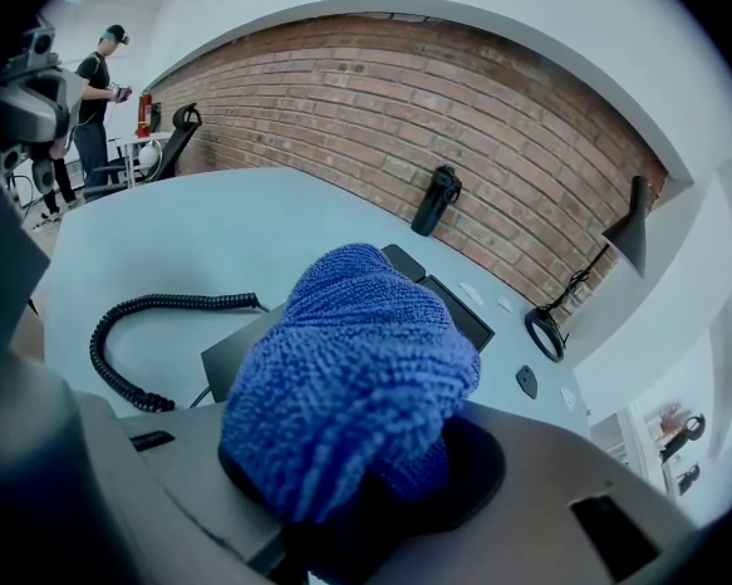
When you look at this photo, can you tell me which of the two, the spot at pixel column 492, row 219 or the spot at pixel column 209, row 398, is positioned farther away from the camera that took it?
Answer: The spot at pixel column 492, row 219.
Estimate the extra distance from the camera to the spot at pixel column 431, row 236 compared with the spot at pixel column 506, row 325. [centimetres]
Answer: 23.2 centimetres.
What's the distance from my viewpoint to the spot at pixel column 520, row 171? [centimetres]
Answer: 38.7 centimetres.
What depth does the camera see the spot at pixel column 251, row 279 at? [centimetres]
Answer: 21.0 centimetres.
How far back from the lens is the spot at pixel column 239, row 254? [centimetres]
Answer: 23.1 centimetres.
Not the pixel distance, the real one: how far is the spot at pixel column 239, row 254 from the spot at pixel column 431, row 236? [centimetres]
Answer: 54.1 centimetres.
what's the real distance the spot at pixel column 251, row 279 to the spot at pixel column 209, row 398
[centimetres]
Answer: 14.3 centimetres.
